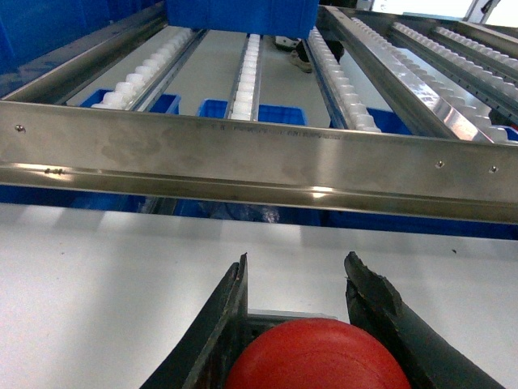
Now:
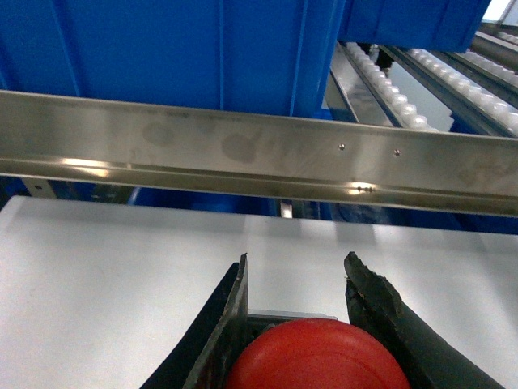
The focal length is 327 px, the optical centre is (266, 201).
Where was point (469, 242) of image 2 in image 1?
[315, 236]
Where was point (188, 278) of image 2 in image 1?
out of view
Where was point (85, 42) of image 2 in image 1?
out of view
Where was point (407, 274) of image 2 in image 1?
hidden
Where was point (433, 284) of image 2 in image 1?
[258, 281]
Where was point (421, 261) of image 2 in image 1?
[254, 256]
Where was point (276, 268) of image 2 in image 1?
[87, 267]
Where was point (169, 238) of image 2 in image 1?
out of view
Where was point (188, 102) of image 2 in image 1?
out of view
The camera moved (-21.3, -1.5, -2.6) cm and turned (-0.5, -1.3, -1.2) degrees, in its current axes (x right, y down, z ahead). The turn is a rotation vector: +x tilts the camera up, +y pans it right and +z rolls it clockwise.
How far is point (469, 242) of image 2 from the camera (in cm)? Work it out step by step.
In image 1: (315, 236)
Lens distortion: small
Without the rotation = (315, 236) rotated by (0.5, 1.3, 1.2) degrees = (322, 234)
Disparity in x = 322 - 469 = -147 px
Pixels from centre = 322 - 266 = 56 px
Depth = (focal length · move right - pixels from centre · move ahead) / disparity = (327 · (-21.3) - 56 · (-2.6)) / (-147) = (-6965.1 - (-145.6)) / (-147) = -6819.5 / (-147) = 46.4 cm
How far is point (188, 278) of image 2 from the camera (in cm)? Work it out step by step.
In image 1: out of view, so can't triangulate
Depth by eye ≈ 39.1 cm
